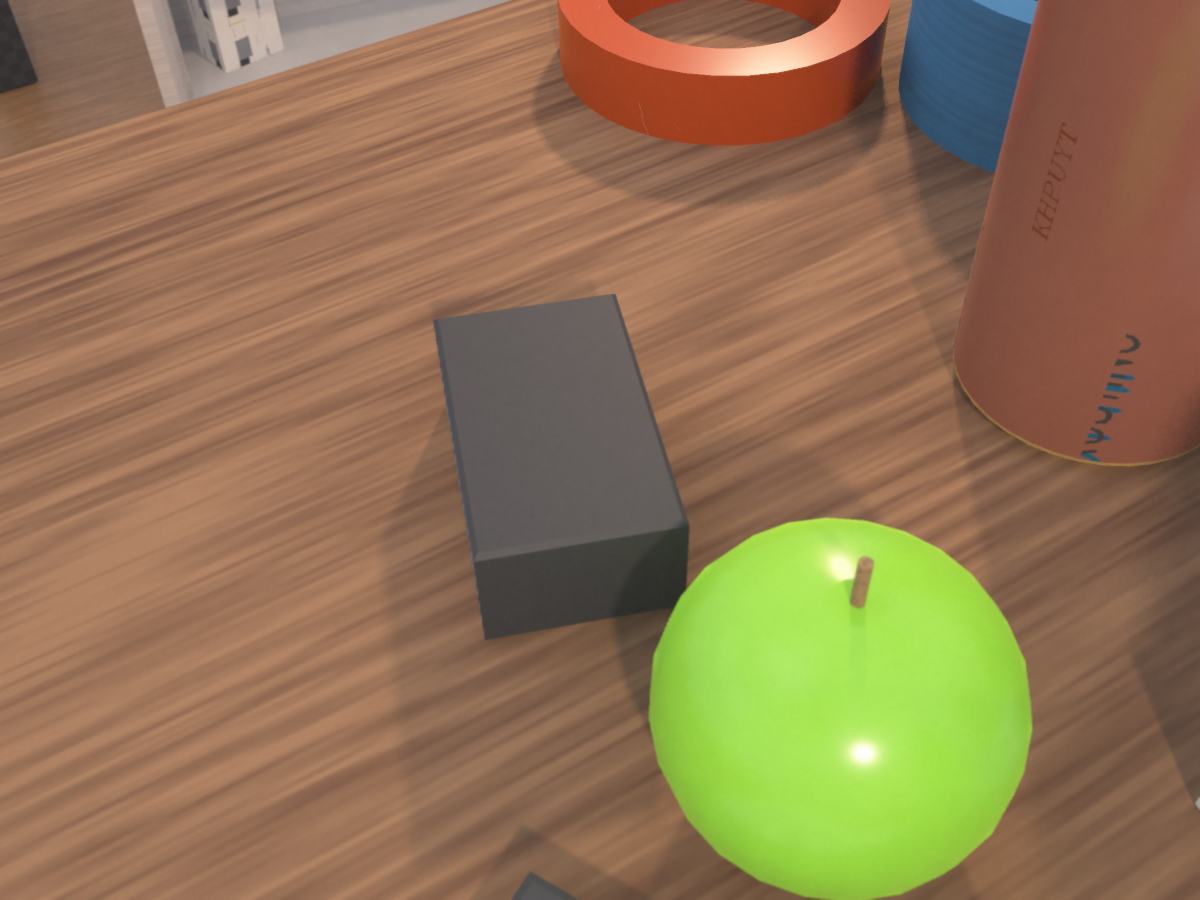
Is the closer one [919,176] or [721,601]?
[721,601]

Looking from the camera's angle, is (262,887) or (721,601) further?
(262,887)

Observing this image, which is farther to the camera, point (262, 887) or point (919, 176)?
point (919, 176)

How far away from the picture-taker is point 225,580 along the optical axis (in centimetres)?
28.4

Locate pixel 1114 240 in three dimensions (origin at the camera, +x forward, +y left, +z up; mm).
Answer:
(256, -102, 42)

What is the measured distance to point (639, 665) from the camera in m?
0.27

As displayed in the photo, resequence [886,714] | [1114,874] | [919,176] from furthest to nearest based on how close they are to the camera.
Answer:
[919,176]
[1114,874]
[886,714]

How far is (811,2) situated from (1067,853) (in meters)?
0.30

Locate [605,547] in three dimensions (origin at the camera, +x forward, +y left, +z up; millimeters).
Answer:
(256, -1, -19)

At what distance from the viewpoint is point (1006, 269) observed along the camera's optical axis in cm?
28.3

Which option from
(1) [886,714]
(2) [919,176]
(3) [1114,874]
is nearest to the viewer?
(1) [886,714]

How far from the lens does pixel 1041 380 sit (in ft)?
0.95

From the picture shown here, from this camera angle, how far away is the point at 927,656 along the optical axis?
0.652ft

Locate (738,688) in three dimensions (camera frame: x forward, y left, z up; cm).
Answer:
(20.1, -2.2, -3.7)

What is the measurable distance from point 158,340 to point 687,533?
6.41 inches

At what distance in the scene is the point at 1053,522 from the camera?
291 millimetres

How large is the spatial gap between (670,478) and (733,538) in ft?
0.11

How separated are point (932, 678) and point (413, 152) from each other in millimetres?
259

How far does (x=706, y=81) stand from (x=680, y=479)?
0.14 metres

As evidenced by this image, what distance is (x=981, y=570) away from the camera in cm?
28.2

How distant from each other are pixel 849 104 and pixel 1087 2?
0.17m

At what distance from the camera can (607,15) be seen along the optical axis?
0.40 m

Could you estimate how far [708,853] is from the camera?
23.9 cm
